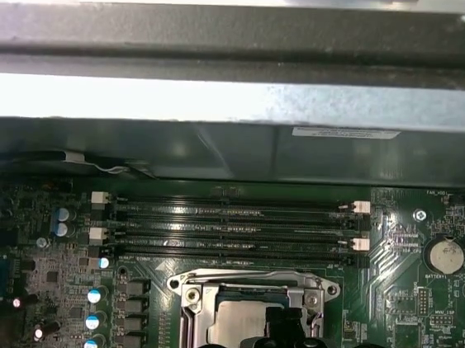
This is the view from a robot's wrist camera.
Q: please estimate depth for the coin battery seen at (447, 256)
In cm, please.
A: About 19.0 cm
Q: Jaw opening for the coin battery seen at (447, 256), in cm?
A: About 2.3 cm
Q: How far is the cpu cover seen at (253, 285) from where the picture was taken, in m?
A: About 0.190 m
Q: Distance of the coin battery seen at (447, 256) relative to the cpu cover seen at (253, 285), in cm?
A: About 11.5 cm
